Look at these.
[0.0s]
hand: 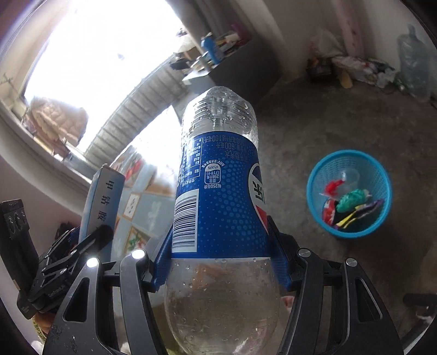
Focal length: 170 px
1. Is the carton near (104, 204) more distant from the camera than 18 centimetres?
no
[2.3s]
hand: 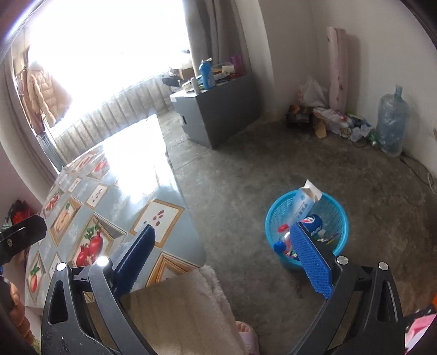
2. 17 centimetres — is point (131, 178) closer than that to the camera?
no
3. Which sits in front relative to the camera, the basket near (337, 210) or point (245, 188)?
the basket near (337, 210)
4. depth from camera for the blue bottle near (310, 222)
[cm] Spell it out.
thirty-nine centimetres
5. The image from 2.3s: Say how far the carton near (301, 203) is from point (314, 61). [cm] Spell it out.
one hundred thirty-one centimetres
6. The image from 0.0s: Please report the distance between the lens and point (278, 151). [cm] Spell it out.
seventy-seven centimetres
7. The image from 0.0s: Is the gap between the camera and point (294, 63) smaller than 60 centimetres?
no
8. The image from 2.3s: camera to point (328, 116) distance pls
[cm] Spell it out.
ninety-four centimetres
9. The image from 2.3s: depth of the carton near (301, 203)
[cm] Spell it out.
forty-four centimetres
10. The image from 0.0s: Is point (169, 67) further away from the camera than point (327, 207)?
yes
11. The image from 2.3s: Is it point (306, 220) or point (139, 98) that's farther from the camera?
point (139, 98)
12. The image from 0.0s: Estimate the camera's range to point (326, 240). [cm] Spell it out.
forty-seven centimetres
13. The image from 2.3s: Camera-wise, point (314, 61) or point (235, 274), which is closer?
point (235, 274)
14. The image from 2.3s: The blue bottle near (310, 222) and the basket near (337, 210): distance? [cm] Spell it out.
ten centimetres
